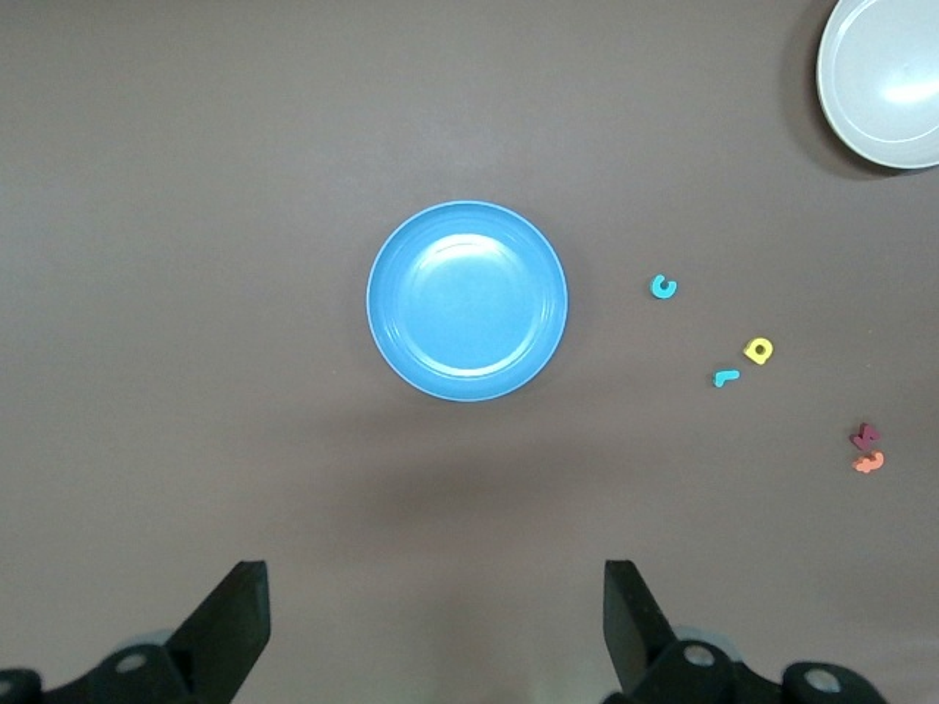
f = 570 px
- to point at the blue plate at (467, 289) how must the gripper move in left right and up down
A rough figure will do.
- 0 centimeters to the right, 10 centimeters up
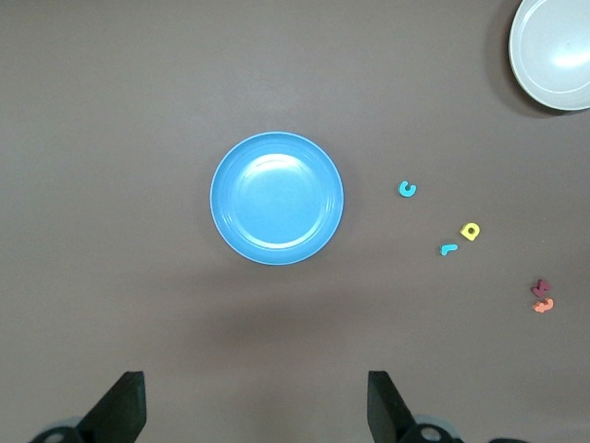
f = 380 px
- to point at the blue plate at (276, 191) how must the gripper move in left right and up down
A rough figure will do.
- 0 centimeters to the right, 10 centimeters up
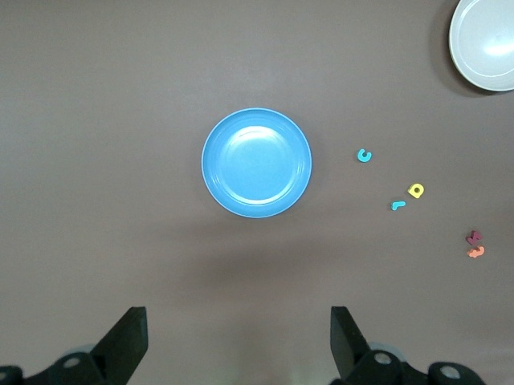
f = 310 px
- to point at the blue plate at (255, 156) how must the gripper move in left right and up down
A rough figure will do.
- 0 centimeters to the right, 10 centimeters up
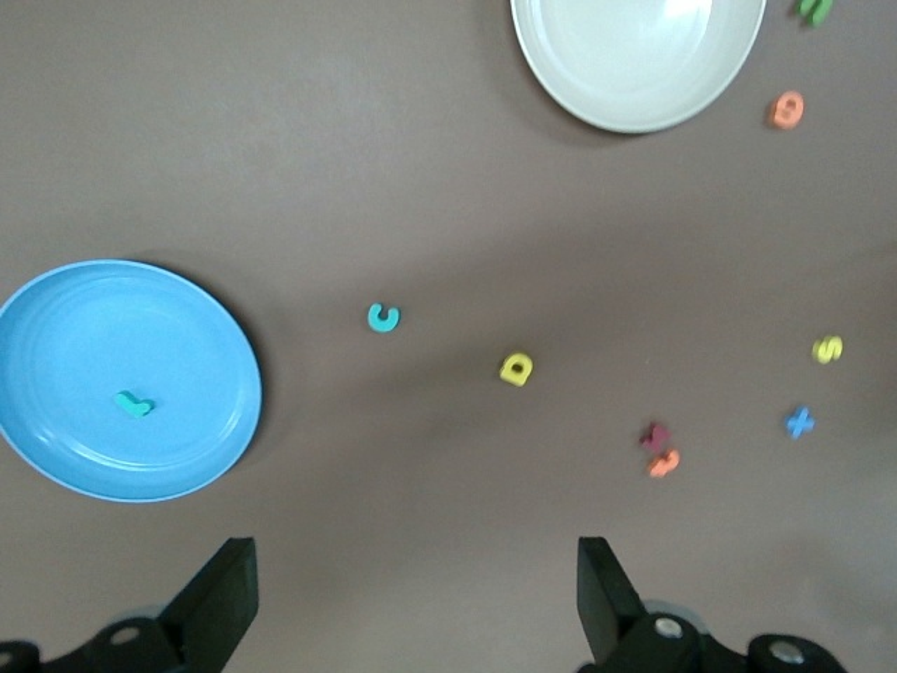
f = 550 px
- to point at the blue plate at (132, 382) how must the gripper move in left right and up down
A rough figure will do.
- 25 centimeters to the left, 1 centimeter up
